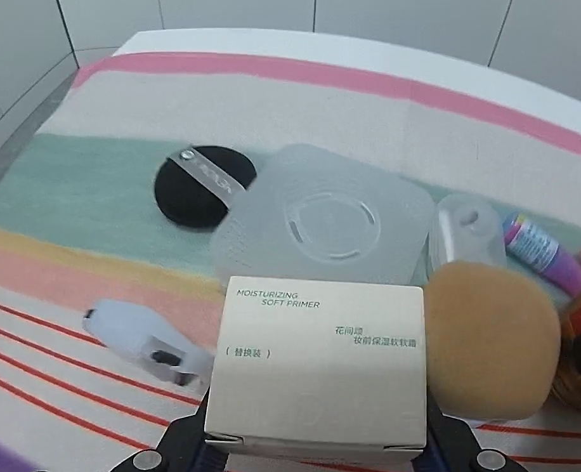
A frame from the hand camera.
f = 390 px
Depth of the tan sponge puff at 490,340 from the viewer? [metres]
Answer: It's about 0.122 metres away.
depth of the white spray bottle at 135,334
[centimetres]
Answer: It's 12.2 centimetres away.
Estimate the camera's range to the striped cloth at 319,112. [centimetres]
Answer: 24.6 centimetres or so.
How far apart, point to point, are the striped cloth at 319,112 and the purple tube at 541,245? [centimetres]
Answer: My estimate is 15.7 centimetres.
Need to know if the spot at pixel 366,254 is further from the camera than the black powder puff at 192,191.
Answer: no
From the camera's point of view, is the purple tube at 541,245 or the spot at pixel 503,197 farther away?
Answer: The spot at pixel 503,197 sits farther back.
